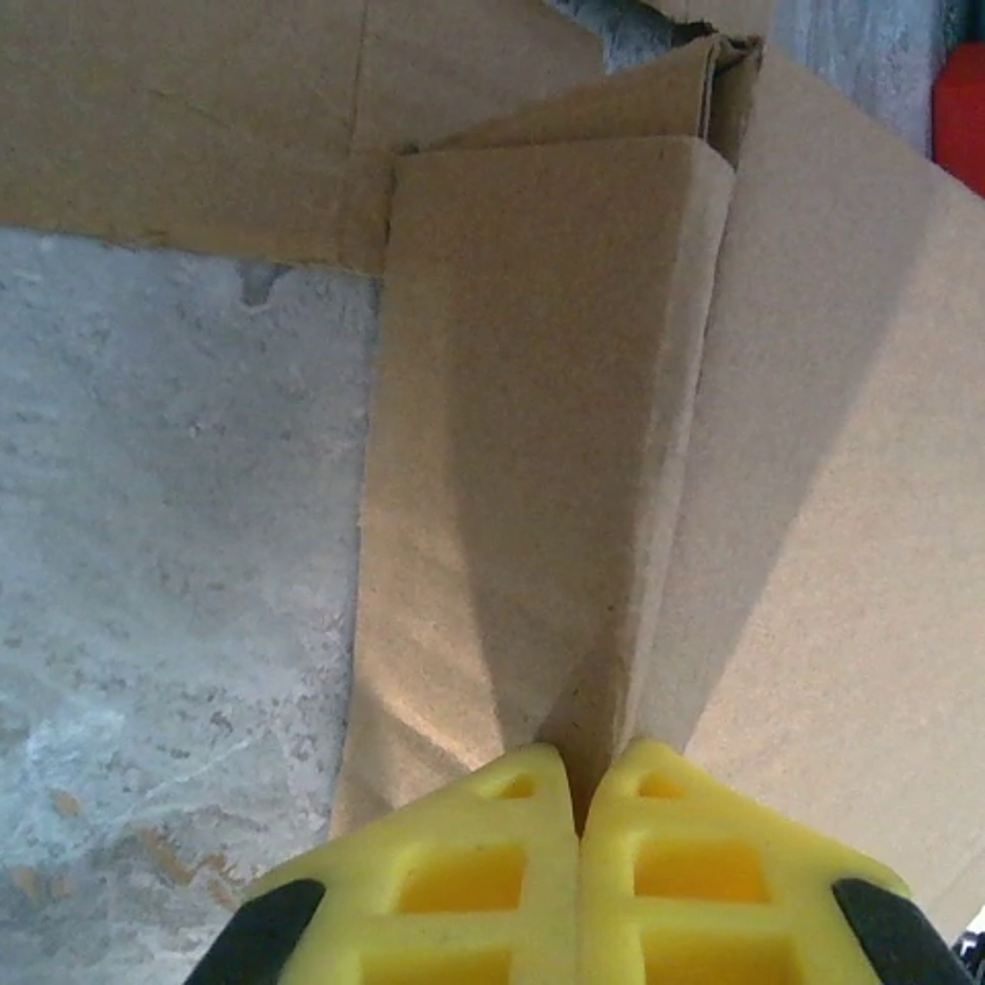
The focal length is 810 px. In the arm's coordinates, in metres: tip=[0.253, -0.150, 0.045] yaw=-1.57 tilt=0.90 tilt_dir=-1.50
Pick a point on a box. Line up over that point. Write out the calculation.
Box: at (569, 411)
Going straight down, the gripper lands at: (440, 721)
Gap right in the image ≈ 0.008 m
Gap up in the image ≈ 0.043 m
Image right, in the arm's axes = (cos(yaw), sin(yaw)) = (cos(-1.57), sin(-1.57)) = (0.001, -1.000)
Image up, in the arm's axes = (-sin(yaw), cos(yaw)) = (1.000, 0.001)
Move = gap right × image right + gap up × image up = 0.008 × (0.001, -1.000) + 0.043 × (1.000, 0.001) = (0.043, -0.008) m
Target = tip + move = (0.253, -0.150) + (0.043, -0.008) = (0.296, -0.158) m
Distance to move = √(0.043² + (-0.008)²) = 0.044 m
Lined up already (within 0.02 m)? 0.044 ≥ 0.02, so no
